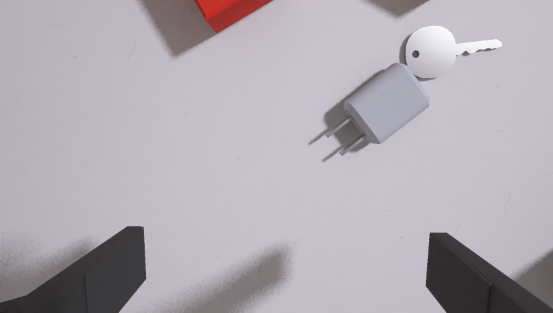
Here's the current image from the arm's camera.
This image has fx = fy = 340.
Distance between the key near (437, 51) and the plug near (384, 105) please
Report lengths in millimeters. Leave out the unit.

46

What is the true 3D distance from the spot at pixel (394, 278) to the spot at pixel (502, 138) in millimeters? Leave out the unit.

103

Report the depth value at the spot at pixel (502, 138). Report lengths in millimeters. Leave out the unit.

192

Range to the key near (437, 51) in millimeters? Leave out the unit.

182

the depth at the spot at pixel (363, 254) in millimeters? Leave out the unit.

203

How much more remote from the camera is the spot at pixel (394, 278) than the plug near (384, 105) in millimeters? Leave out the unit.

34

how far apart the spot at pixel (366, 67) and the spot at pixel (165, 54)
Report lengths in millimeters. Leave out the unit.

111

